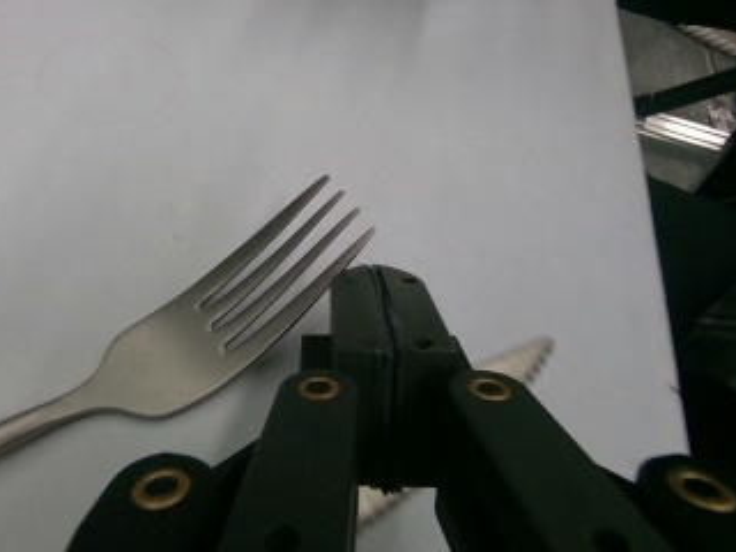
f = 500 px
> Camera-to-steel fork at (189, 346) range? Tell me briefly.
I'd say 108 mm.
> In this picture, how far from the camera is the surface at (405, 495)? Tell me briefly.
The depth is 98 mm.
> Guess how far the surface at (663, 309) is from the lens. Tell me briefly.
Estimated at 142 mm.
> Between the surface at (332, 70) and the serrated knife at (518, 350), how far is it? Tell me briefly.
107 mm or so.
